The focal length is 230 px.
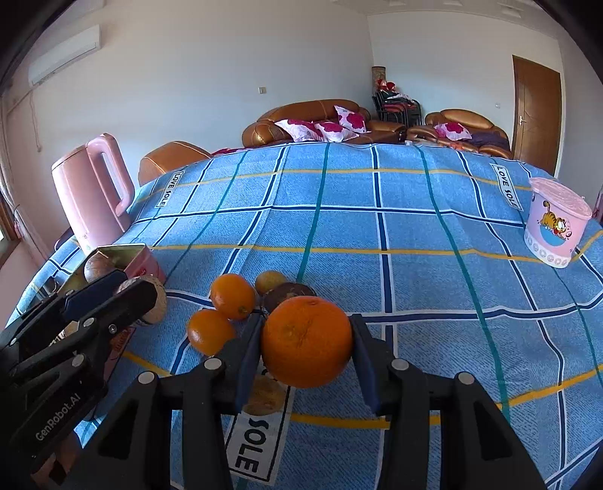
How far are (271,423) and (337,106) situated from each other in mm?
3281

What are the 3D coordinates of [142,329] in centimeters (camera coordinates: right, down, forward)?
(-15.6, 6.8, 17.6)

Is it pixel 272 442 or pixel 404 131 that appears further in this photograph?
pixel 404 131

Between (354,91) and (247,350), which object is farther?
(354,91)

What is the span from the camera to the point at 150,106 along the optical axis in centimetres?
145.9

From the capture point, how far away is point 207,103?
183.1 centimetres

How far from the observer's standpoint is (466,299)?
0.155m

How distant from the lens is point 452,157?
29.1cm

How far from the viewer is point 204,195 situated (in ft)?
1.173

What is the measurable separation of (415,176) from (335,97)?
3452mm

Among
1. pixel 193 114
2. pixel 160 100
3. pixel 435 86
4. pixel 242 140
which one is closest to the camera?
pixel 160 100

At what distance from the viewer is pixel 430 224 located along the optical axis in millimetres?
239

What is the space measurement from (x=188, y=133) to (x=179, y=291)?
7.685ft

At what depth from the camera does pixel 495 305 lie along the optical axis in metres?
0.142

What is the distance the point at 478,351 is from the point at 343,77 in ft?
12.950

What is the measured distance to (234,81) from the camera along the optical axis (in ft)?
6.177

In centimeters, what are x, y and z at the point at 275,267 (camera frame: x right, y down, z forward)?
(-2.8, 0.7, 22.3)
